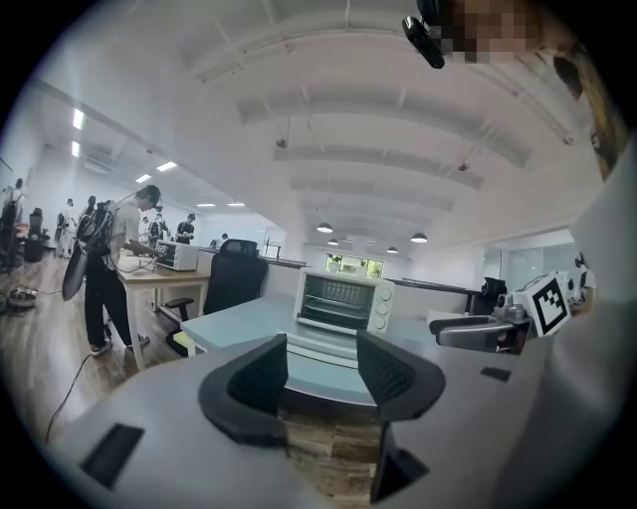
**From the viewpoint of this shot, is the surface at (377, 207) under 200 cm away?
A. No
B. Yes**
A

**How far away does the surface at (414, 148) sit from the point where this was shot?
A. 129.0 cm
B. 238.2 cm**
B

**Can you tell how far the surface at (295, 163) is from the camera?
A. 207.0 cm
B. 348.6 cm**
B

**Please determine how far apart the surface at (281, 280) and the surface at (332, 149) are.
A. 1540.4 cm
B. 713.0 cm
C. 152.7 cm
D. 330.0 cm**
D

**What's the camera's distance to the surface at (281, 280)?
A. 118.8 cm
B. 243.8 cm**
A

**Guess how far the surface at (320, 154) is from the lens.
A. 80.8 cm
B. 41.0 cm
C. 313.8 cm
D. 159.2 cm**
C

